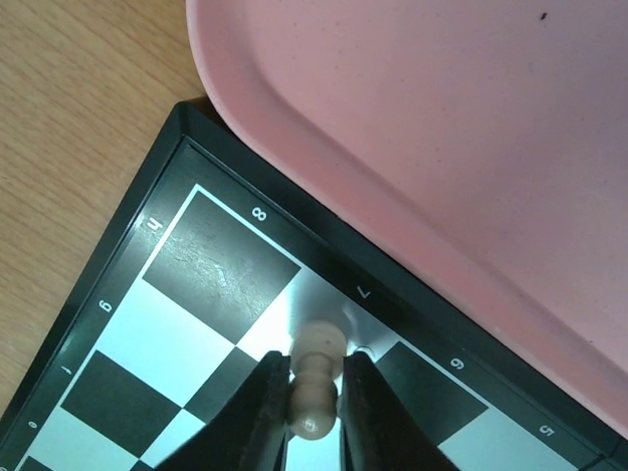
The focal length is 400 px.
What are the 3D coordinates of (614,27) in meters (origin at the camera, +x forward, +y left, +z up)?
(0.082, -0.063, 0.044)

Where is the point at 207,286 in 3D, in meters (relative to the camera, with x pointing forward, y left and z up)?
(0.104, 0.028, -0.014)

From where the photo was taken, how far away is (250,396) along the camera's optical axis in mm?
66

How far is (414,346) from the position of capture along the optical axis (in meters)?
0.10

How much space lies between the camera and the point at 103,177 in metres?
0.12

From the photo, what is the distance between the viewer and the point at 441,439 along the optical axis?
111 millimetres

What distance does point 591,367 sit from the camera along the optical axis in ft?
0.34

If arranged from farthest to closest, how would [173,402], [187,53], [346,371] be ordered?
1. [173,402]
2. [187,53]
3. [346,371]

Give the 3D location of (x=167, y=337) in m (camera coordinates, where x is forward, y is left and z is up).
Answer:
(0.112, 0.042, -0.029)

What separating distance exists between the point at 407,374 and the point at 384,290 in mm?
26

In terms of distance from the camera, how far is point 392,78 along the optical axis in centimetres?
9.2

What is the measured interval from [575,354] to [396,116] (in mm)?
79

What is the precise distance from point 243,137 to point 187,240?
3.1cm

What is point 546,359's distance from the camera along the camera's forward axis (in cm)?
9.9

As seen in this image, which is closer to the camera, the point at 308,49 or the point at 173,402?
the point at 308,49

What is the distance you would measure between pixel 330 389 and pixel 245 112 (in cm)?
6.5

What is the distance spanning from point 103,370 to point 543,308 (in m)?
0.13

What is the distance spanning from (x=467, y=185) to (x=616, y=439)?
0.08m

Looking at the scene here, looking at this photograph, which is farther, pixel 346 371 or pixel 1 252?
pixel 1 252

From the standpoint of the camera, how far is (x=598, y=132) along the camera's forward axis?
0.292 feet

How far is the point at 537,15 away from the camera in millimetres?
83

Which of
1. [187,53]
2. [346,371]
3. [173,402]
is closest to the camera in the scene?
[346,371]

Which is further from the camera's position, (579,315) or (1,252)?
(1,252)
